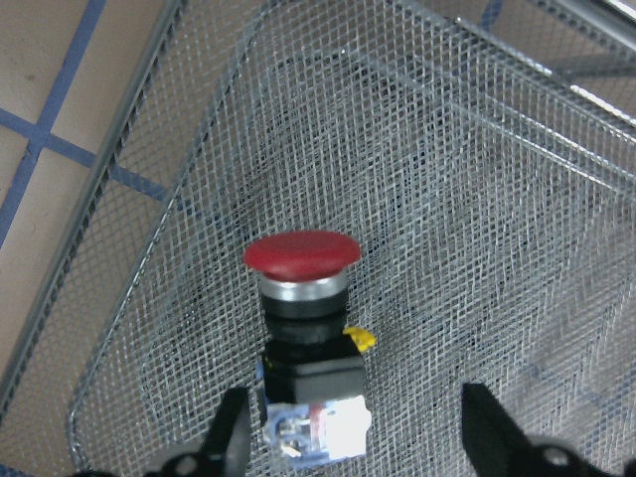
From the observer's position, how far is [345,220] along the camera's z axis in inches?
9.16

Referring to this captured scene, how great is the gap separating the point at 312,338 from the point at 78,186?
20.9 centimetres

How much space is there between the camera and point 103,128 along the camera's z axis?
30.2 centimetres

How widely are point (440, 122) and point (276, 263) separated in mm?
111

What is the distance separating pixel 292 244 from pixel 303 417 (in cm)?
7.2

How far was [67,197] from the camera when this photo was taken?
0.306m

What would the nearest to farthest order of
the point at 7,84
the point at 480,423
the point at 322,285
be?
the point at 480,423, the point at 322,285, the point at 7,84

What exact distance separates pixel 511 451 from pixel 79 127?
0.305 meters

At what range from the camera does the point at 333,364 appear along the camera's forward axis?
188 mm

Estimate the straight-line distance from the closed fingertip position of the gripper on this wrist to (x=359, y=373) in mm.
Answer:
29

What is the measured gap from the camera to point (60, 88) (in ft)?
0.971

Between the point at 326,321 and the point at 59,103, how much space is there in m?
0.236

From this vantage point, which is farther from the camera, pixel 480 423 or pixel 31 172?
pixel 31 172

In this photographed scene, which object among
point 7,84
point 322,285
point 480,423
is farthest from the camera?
point 7,84

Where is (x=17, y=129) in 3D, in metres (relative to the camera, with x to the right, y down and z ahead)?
(-0.200, -0.069, 0.298)

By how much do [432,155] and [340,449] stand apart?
0.143 m

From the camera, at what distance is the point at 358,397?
0.624 ft

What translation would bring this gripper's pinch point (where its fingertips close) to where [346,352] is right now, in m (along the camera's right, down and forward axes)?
(-0.001, -0.011, 0.032)

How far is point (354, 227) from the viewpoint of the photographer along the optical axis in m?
0.233

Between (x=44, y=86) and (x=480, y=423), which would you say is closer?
(x=480, y=423)

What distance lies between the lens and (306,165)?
23.5 cm

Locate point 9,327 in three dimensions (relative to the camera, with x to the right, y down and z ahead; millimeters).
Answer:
(-217, 64, 315)

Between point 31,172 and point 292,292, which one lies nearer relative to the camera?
point 292,292

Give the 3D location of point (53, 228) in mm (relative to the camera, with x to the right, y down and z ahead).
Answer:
(-182, -5, 308)

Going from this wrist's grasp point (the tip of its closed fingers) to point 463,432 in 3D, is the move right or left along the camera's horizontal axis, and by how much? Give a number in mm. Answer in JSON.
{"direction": "right", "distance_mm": 34}

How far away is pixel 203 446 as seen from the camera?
0.115 m

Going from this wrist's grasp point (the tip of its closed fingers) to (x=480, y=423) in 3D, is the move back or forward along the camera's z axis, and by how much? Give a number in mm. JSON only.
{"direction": "back", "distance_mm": 27}
